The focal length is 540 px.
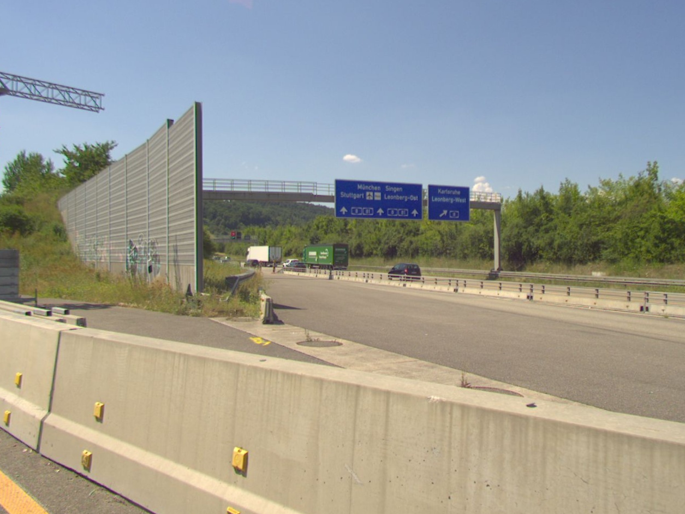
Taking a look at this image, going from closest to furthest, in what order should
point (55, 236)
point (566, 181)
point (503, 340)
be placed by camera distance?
1. point (503, 340)
2. point (55, 236)
3. point (566, 181)

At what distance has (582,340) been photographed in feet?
34.1

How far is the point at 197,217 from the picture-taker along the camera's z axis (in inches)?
634

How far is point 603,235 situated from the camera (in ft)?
157

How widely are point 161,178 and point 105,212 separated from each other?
12.0 meters

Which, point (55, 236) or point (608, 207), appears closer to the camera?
point (55, 236)

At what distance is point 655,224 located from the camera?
43926mm

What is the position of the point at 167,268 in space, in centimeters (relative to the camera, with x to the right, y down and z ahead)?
(-608, 39, 1944)

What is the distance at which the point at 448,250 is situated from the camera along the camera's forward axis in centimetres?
7221

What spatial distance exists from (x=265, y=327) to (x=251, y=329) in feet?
1.00

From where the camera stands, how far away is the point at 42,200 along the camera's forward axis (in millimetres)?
48339

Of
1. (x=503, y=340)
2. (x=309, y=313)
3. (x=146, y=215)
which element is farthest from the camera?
(x=146, y=215)

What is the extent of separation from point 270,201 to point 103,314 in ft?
114

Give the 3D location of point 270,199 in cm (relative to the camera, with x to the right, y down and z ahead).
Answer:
(-631, -493, 4837)

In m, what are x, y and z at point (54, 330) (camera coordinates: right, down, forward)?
(-4.23, 1.05, 8.29)

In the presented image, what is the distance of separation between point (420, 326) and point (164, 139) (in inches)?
505

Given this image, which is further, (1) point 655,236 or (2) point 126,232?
(1) point 655,236

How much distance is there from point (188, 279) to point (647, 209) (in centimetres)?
4264

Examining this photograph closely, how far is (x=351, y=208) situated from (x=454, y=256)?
24.6 meters

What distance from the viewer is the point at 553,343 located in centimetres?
979

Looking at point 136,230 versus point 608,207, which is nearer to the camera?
point 136,230

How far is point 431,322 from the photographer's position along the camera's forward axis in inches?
528

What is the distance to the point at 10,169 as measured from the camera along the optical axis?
2747 inches
